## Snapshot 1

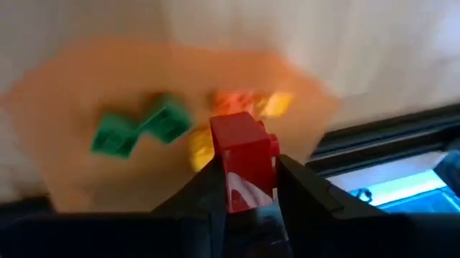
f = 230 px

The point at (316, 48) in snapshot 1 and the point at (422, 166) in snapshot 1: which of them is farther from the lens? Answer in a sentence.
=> Comparing the point at (316, 48) in snapshot 1 with the point at (422, 166) in snapshot 1, the object at greater depth is the point at (422, 166) in snapshot 1.
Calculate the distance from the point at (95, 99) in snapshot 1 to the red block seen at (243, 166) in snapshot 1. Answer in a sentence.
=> In the real scene, the point at (95, 99) in snapshot 1 and the red block seen at (243, 166) in snapshot 1 are separated by 15.2 cm, point to point.
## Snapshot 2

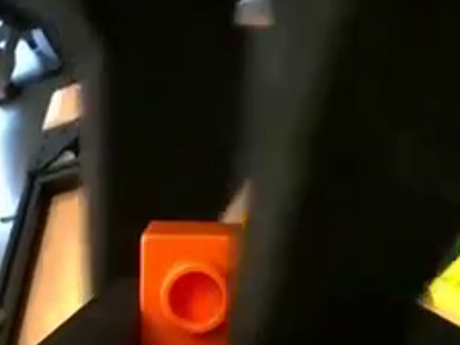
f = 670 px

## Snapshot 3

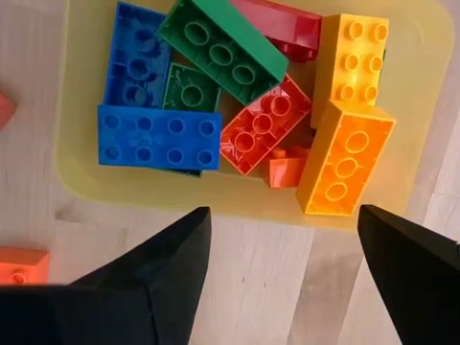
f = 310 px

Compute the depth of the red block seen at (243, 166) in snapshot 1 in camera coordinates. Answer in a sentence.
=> The scene depth at the red block seen at (243, 166) in snapshot 1 is 8.9 cm.
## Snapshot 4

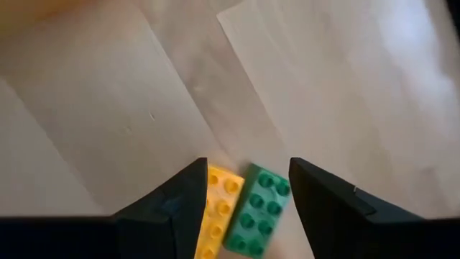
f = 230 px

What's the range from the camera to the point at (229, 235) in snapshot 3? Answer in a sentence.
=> Measured from the camera, the point at (229, 235) in snapshot 3 is 23.5 cm away.
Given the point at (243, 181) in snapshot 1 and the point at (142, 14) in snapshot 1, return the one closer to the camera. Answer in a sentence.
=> Comparing the point at (243, 181) in snapshot 1 with the point at (142, 14) in snapshot 1, the nearer to the camera is the point at (243, 181) in snapshot 1.
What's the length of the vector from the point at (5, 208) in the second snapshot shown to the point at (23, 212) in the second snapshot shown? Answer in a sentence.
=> Taking depth into account, the point at (5, 208) in the second snapshot shown and the point at (23, 212) in the second snapshot shown are 176.2 cm apart.
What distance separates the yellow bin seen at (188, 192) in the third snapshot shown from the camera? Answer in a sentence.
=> The depth of the yellow bin seen at (188, 192) in the third snapshot shown is 22.4 cm.
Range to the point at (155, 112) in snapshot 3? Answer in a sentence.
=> The camera sees the point at (155, 112) in snapshot 3 at a depth of 16.5 cm.
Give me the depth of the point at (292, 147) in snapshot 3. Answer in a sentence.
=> The distance from the camera to the point at (292, 147) in snapshot 3 is 20.3 cm.
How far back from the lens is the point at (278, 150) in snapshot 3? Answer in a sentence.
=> The point at (278, 150) in snapshot 3 appears at a camera distance of 19.5 cm.
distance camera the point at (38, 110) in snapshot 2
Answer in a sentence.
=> The z-distance from the camera to the point at (38, 110) in snapshot 2 is 264.0 cm.
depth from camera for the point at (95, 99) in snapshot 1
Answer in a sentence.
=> Measured from the camera, the point at (95, 99) in snapshot 1 is 18.4 cm away.
